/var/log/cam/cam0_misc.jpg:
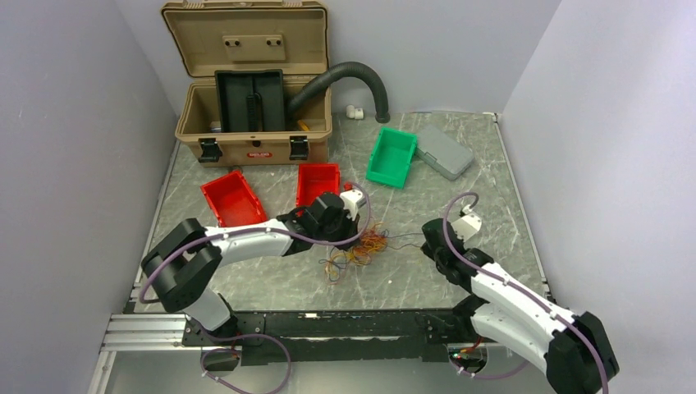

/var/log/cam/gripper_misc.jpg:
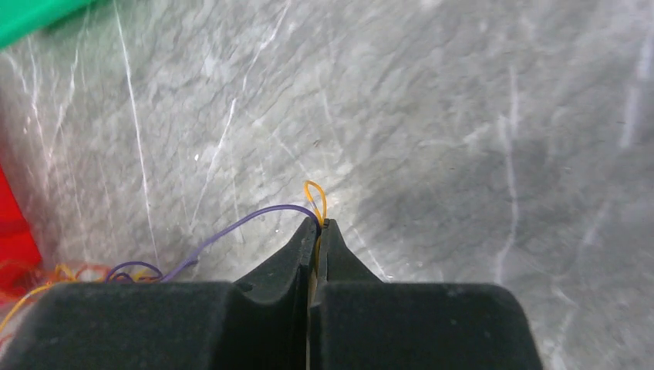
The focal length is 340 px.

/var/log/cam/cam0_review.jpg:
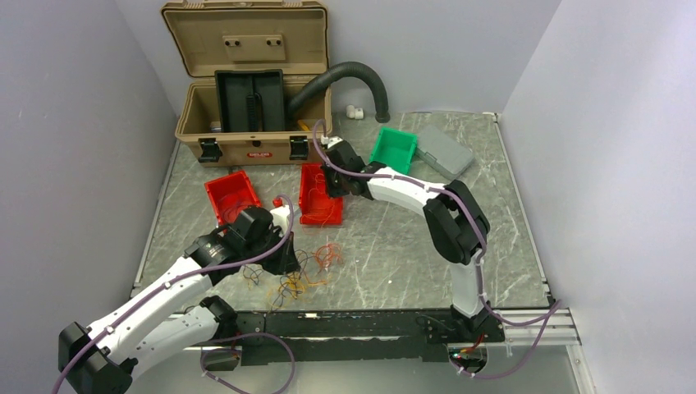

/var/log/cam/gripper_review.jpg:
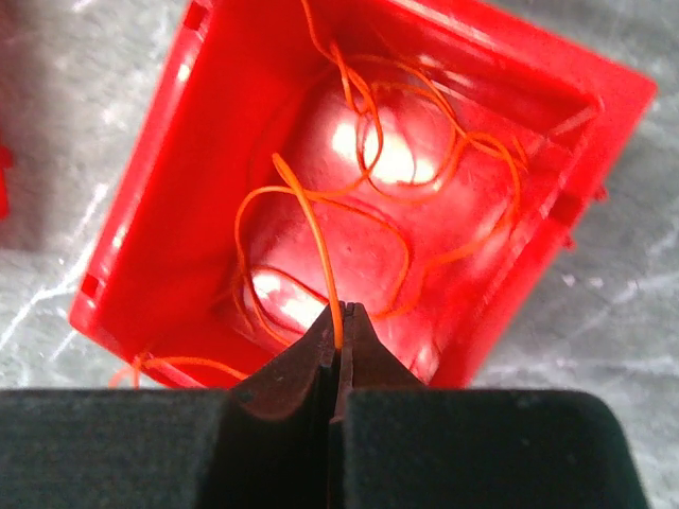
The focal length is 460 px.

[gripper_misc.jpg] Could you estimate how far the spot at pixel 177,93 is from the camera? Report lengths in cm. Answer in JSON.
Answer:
{"answer_cm": 22}
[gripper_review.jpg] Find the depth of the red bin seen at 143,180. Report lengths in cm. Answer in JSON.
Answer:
{"answer_cm": 14}
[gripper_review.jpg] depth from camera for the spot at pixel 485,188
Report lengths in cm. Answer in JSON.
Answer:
{"answer_cm": 18}
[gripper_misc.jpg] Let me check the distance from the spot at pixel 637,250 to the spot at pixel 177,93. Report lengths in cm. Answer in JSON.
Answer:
{"answer_cm": 26}
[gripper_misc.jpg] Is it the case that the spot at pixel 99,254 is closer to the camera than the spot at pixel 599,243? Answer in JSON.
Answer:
{"answer": false}
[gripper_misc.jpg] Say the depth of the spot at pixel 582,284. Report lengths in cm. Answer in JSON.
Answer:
{"answer_cm": 15}
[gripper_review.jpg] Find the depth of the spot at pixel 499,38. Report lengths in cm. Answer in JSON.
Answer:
{"answer_cm": 11}
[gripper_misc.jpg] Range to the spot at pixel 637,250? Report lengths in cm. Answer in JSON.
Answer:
{"answer_cm": 14}
